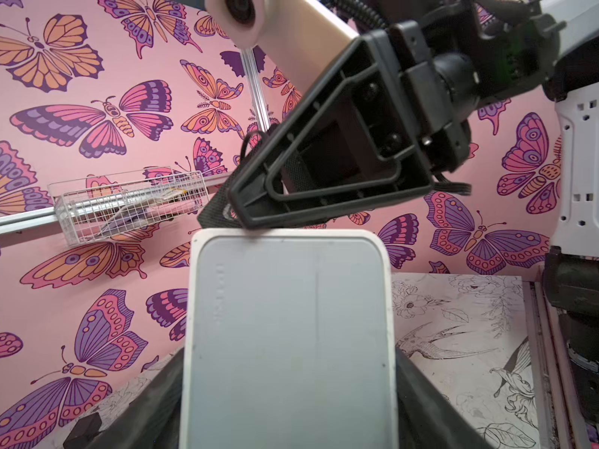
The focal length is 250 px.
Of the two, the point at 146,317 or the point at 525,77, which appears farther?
the point at 146,317

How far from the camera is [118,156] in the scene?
2.061ft

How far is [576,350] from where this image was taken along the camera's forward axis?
35.9 centimetres

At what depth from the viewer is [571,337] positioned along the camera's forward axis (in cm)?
36.8

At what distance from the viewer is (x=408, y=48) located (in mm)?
104

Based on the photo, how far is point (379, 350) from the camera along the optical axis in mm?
85

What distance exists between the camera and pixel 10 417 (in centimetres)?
45.0

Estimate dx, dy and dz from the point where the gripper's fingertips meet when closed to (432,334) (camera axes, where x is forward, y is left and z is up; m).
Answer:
(0.397, -0.255, -0.145)

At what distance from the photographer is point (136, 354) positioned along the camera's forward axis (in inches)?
24.06

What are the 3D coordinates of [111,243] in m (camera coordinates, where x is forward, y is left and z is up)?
(0.595, 0.460, -0.043)

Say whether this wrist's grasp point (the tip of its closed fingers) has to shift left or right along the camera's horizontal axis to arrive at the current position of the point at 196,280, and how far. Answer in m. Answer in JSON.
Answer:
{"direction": "left", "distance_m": 0.029}

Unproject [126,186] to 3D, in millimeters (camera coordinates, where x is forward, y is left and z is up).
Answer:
(633, 450, 92)

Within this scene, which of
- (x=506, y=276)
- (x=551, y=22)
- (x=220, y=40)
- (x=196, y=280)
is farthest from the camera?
(x=220, y=40)

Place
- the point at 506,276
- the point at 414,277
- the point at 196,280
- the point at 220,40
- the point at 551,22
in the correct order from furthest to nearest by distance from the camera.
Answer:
the point at 220,40 → the point at 414,277 → the point at 506,276 → the point at 551,22 → the point at 196,280

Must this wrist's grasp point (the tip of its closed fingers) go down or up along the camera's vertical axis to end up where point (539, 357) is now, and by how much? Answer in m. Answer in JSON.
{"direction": "down", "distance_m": 0.135}

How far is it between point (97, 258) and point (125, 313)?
141mm

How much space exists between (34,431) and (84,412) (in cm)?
7.6

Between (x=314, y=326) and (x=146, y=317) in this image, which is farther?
(x=146, y=317)

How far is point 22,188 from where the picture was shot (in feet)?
1.61

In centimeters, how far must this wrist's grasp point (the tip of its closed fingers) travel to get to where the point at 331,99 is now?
9.7

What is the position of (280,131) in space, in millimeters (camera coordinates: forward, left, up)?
(100, 8, 35)

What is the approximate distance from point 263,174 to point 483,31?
0.20m

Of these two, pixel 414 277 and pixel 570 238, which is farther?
pixel 414 277

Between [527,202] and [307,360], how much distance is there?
0.73m

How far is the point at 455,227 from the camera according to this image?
2.290ft

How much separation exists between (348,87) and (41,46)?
0.81 meters

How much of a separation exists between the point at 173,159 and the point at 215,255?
760 mm
